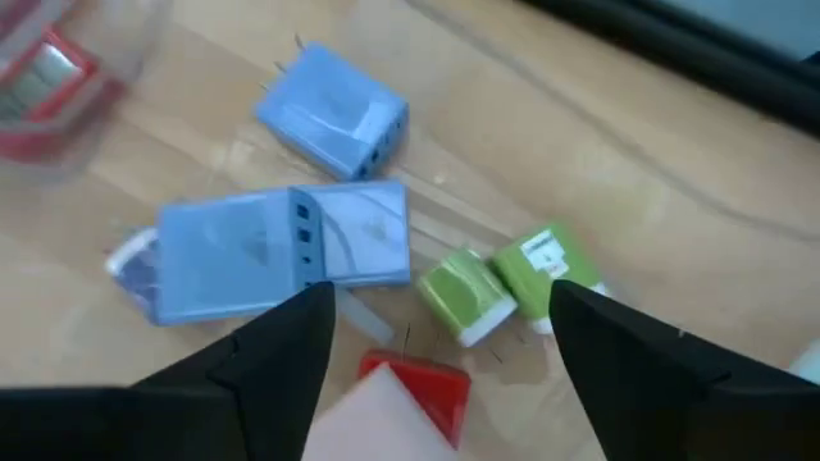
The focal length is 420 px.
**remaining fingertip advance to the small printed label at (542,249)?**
5.8cm.

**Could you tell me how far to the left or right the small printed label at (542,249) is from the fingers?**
Right by 4.3cm.

